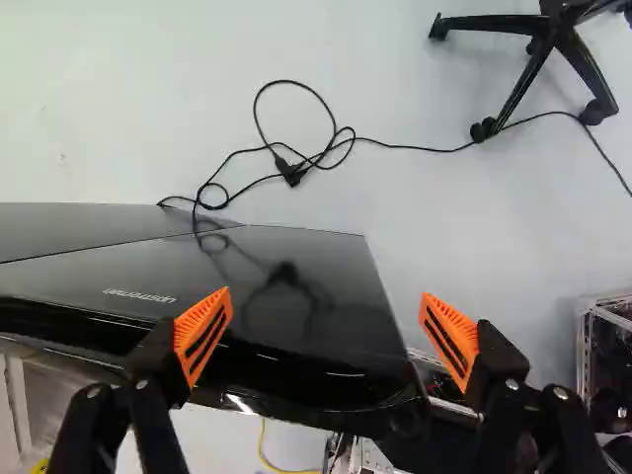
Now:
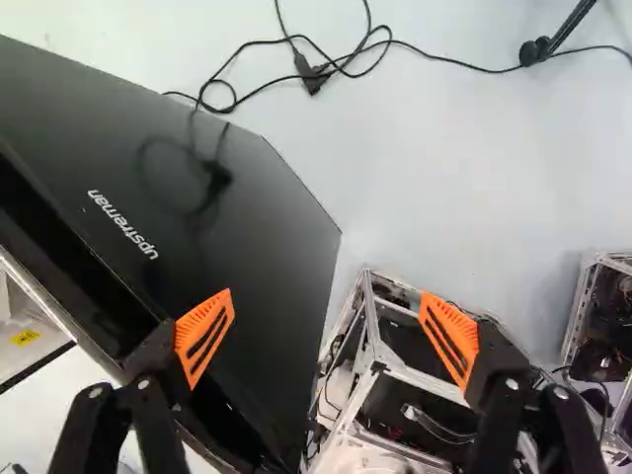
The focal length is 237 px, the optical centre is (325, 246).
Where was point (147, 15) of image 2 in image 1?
[148, 136]
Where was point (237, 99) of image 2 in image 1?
[229, 196]
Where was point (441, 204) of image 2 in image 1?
[425, 268]
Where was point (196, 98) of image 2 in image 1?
[194, 199]
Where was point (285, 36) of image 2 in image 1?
[265, 143]
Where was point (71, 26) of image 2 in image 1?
[83, 147]
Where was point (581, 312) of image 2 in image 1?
[586, 361]
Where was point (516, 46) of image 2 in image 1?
[467, 127]
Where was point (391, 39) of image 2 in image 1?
[355, 136]
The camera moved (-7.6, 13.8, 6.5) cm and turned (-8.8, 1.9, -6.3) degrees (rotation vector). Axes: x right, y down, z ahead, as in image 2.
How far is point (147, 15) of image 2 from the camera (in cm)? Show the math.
In image 1: (148, 136)
Lens distortion: too large to triangulate
Depth ~ 79.6 cm
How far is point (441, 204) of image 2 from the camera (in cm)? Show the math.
In image 1: (425, 268)
Lens distortion: small
Without the rotation = (425, 268) rotated by (8.8, -1.9, 6.3) degrees = (414, 242)
Disparity in y = 242 - 204 = 38 px
Pixels from centre = 242 - 246 = -4 px
Depth = (focal length * move down - pixels from centre * move ahead) / disparity = (237 * 13.8 - (-4) * 6.5) / 38 = (3270.6 - (-26)) / 38 = 3296.6 / 38 = 86.8 cm
